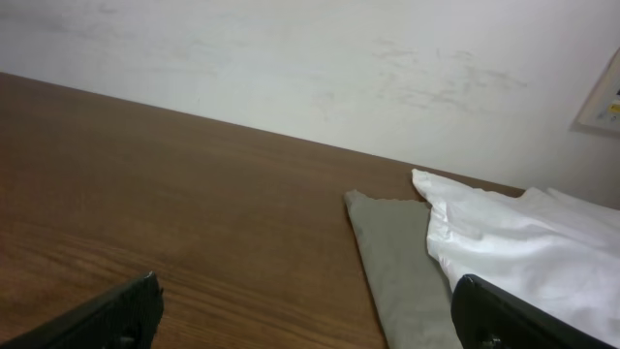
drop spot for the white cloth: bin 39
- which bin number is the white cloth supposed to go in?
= bin 39
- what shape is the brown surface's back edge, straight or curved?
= straight
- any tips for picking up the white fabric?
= pinch a raised fold, lift gently
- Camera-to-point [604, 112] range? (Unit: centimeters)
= 52.2
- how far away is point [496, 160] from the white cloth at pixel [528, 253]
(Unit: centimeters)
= 28.3
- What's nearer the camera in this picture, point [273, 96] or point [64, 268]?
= point [64, 268]
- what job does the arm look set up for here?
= handling or folding cloth
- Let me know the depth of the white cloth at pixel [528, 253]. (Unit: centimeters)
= 36.4
